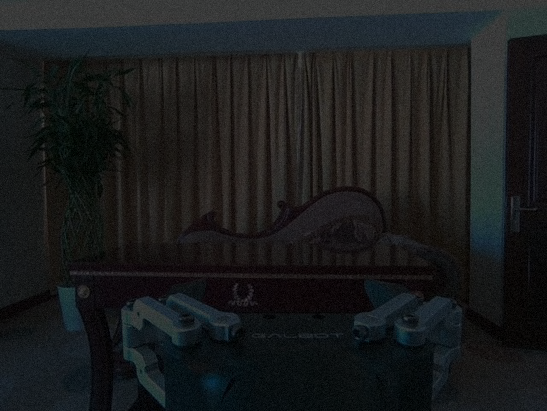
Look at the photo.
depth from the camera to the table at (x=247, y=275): Approximately 3.5 feet
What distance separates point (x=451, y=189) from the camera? Approximately 10.3 feet
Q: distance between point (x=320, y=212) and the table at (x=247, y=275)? Approximately 5.3 feet
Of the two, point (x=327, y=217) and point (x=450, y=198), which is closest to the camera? Point (x=327, y=217)
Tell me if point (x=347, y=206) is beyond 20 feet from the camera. No
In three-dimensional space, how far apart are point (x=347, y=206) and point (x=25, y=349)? Approximately 8.1 feet
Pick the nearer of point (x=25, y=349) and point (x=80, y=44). Point (x=25, y=349)
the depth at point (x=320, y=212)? Approximately 8.6 feet
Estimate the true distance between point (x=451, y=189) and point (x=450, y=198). Approximately 0.3 feet
